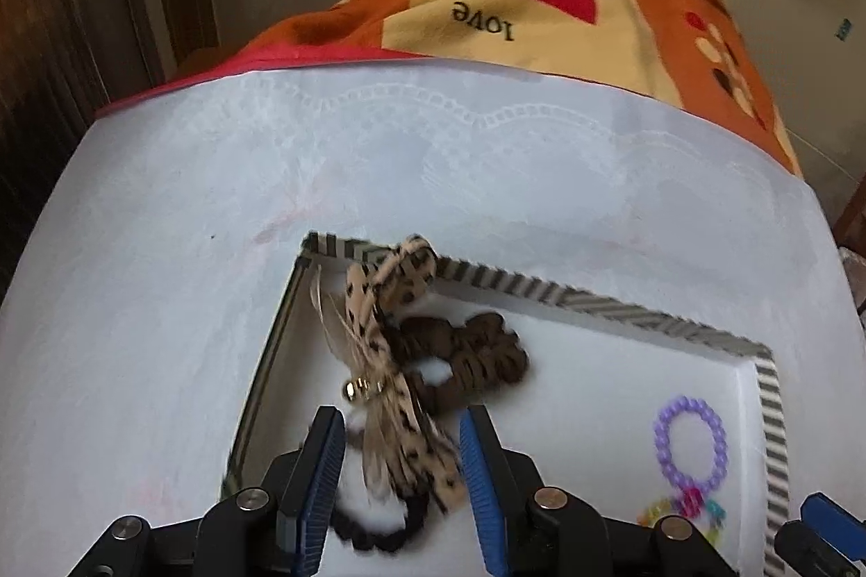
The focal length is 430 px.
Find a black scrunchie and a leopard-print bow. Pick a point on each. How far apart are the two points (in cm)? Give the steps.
Black scrunchie: at (347, 527), depth ≈ 17.8 cm
Leopard-print bow: at (409, 455), depth ≈ 18.1 cm
Difference across the image ≈ 4.6 cm
Depth difference = 18.1 - 17.8 = 0.3 cm
Straight-line distance = √(difference across the image² + depth difference²) = √(4.6² + 0.3²) = 4.6 cm
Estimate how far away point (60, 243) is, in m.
0.23
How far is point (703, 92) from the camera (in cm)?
29.5
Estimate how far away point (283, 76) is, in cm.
26.0
